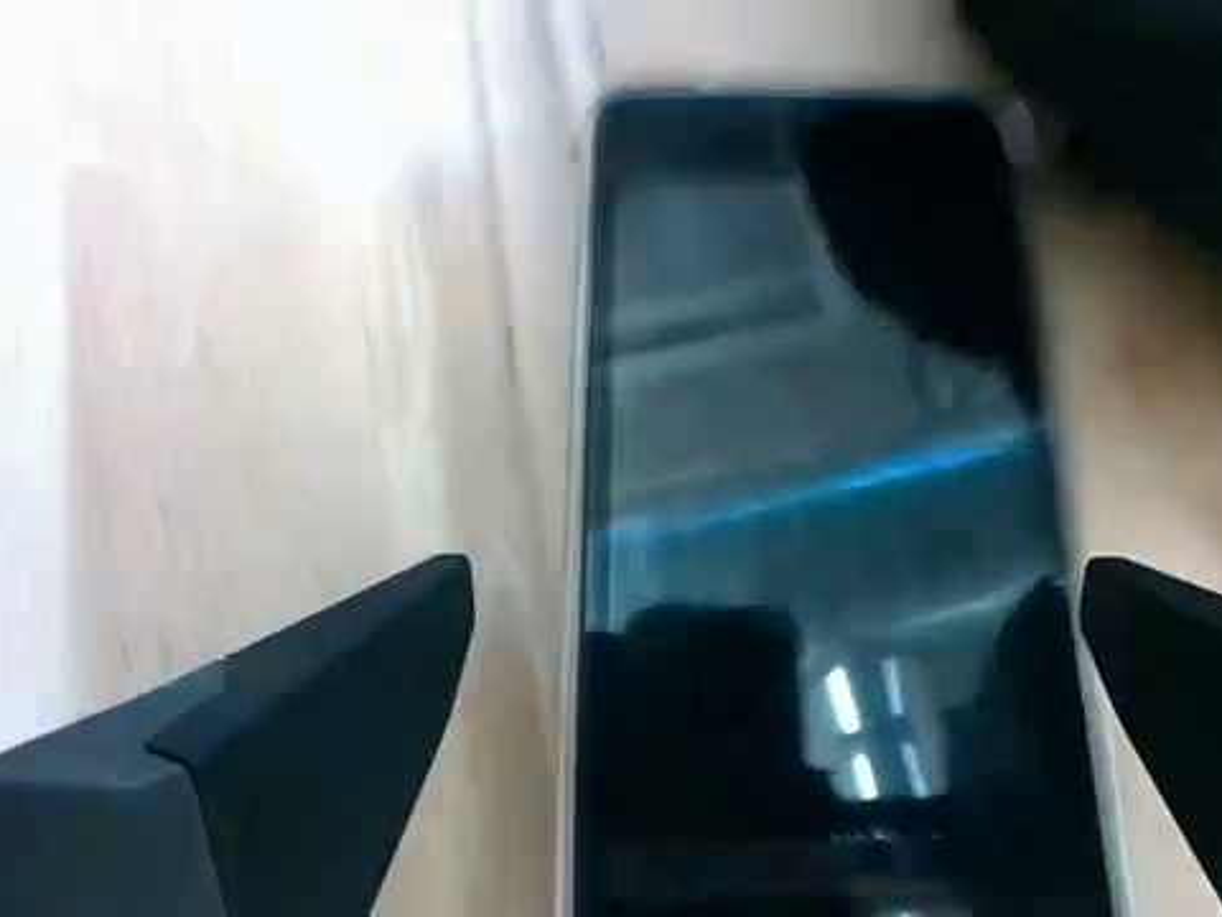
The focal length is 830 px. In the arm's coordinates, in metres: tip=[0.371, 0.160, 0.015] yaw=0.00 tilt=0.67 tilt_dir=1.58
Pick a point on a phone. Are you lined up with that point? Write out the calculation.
Phone: pixel (833, 762)
Where the gripper would land, going straight down: (798, 617)
Error right in the picture: about 0.005 m
Error up in the picture: about -0.020 m
Picture right, in the arm's axes = (cos(yaw), sin(yaw)) = (cos(0.00), sin(0.00)) = (1.000, 0.000)
Picture up, in the arm's axes = (-sin(yaw), cos(yaw)) = (0.000, 1.000)
Move = error right * picture right + error up * picture up = 0.005 * (1.000, 0.000) + (-0.020) * (0.000, 1.000) = (0.005, -0.020) m
New position = tip + move = (0.371, 0.160) + (0.005, -0.020) = (0.376, 0.140) m
Distance to move = sqrt(0.005^2 + (-0.020)^2) = 0.021 m
Lined up (within 0.02 m)? 0.021 >= 0.02, so no
